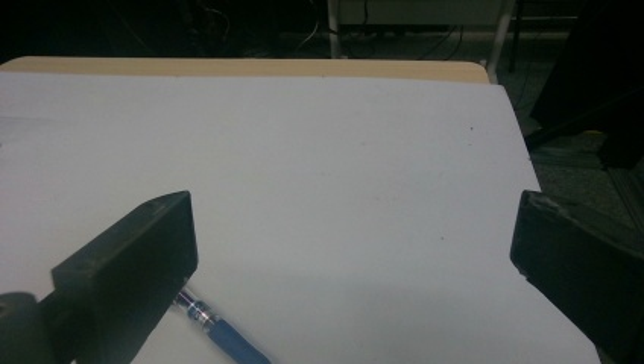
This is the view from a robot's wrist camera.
> the depth at the spot at 356,246? (in cm) Roughly is fine.
22 cm
> Tell me how far into the scene the spot at 333,247 sits, measured from the camera. (in cm) Roughly is fine.
22 cm
> The spot at 248,278 is how far from the camera? (in cm) Roughly is fine.
21 cm
> Check which of the spot at 295,228 and the spot at 527,44 is farther from the camera.
the spot at 527,44
> In this picture, how far from the camera is the spot at 269,34? (in cm) Roughly is fine.
165 cm
